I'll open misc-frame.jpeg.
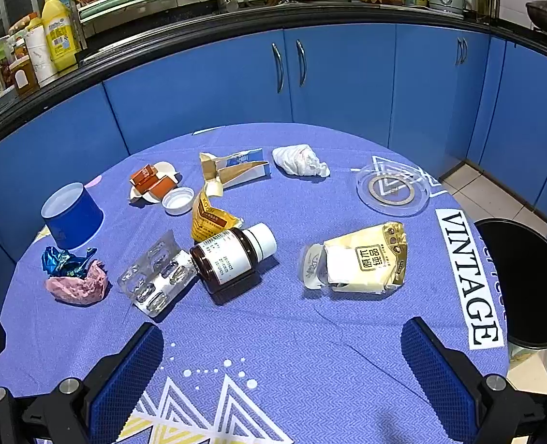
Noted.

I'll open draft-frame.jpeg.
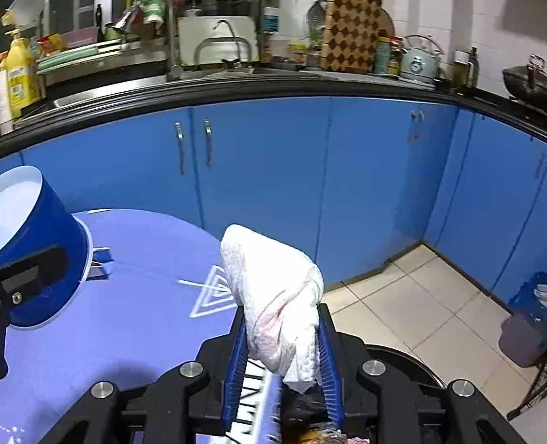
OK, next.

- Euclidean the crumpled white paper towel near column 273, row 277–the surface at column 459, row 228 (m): 1.359
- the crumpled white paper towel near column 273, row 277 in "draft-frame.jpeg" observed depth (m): 0.111
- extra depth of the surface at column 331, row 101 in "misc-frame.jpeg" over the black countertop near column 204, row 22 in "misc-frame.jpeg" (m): 0.226
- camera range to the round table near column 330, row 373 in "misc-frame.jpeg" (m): 0.189
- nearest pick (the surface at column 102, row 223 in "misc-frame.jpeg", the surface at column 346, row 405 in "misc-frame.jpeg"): surface at column 346, row 405 in "misc-frame.jpeg"
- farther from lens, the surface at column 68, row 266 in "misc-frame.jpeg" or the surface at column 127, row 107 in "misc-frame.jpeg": surface at column 127, row 107 in "misc-frame.jpeg"
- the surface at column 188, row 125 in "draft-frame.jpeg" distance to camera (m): 0.582
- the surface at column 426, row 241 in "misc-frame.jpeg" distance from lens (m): 0.268
